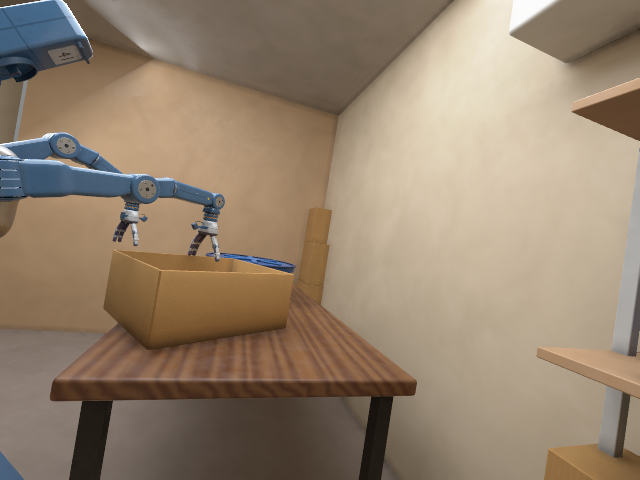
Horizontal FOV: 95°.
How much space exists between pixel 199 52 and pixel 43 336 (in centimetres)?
272.2

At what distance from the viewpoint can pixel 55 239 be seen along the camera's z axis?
254.2 cm

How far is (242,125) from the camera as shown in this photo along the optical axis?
2992mm

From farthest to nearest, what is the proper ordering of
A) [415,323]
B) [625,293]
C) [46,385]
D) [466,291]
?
[46,385] → [415,323] → [466,291] → [625,293]

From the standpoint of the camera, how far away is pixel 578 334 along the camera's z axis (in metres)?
0.853

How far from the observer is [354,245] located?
7.841 ft

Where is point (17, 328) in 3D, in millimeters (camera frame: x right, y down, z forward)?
(-2565, 750, 2481)

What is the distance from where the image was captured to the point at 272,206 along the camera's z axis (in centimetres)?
311.3

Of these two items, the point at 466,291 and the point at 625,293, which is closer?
the point at 625,293

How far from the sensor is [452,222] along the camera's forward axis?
54.93 inches

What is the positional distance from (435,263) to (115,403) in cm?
198.3

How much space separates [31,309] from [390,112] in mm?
3379

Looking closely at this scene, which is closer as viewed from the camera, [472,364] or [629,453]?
[629,453]

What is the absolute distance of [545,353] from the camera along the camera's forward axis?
0.571 metres

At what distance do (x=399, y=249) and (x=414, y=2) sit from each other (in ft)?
4.726

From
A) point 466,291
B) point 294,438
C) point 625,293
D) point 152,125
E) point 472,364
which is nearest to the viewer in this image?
point 625,293

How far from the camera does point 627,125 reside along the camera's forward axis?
0.610m

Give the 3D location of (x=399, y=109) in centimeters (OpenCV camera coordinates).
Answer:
(55.3, -90.8, 203.6)

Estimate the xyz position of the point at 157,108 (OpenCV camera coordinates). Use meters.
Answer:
(-1.527, -1.236, 2.750)

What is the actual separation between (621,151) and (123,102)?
336.9 centimetres

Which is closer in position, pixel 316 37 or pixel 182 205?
pixel 316 37

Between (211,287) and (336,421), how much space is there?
147.2cm

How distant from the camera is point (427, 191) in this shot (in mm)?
1608
